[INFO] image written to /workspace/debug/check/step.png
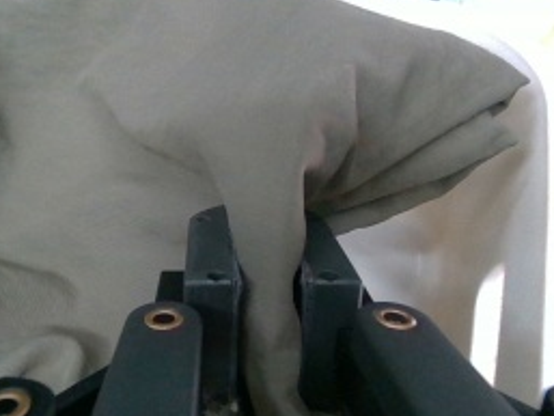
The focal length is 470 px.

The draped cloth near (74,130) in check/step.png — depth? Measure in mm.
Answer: Roughly 150 millimeters
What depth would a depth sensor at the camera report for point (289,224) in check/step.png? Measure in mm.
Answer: Roughly 88 millimeters
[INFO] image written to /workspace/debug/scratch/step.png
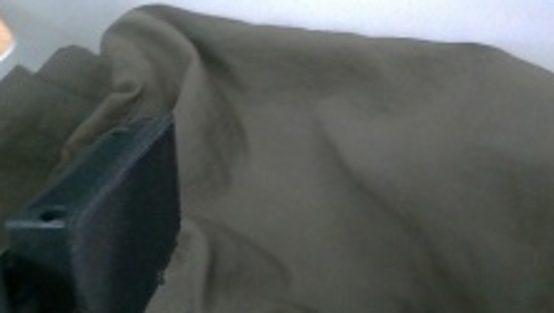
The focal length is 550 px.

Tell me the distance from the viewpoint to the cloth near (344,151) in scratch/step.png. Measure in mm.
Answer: Roughly 208 millimeters
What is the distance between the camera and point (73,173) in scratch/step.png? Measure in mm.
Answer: Roughly 78 millimeters
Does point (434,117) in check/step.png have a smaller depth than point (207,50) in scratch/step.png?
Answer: Yes
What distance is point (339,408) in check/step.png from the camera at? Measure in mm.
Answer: Roughly 79 millimeters
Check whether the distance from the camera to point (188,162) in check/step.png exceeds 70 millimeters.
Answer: Yes
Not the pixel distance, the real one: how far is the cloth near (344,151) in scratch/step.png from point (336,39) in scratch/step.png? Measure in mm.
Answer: Roughly 51 millimeters
